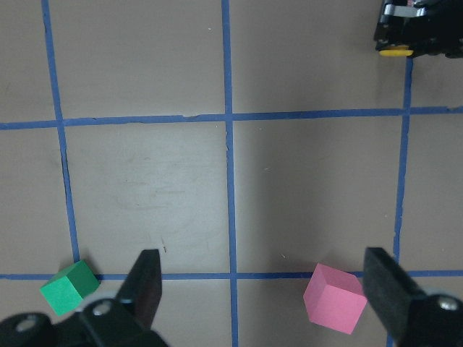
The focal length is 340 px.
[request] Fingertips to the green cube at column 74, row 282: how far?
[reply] The green cube at column 74, row 282 is 41.3 cm away.
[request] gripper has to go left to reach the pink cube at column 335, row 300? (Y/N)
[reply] N
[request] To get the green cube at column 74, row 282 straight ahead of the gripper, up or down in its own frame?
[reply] It's down in the gripper's frame.
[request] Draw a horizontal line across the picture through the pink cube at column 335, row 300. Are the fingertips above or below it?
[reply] The fingertips appear above the pink cube at column 335, row 300 in the picture.
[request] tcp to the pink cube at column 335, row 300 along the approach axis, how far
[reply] Looks like 25.5 cm.
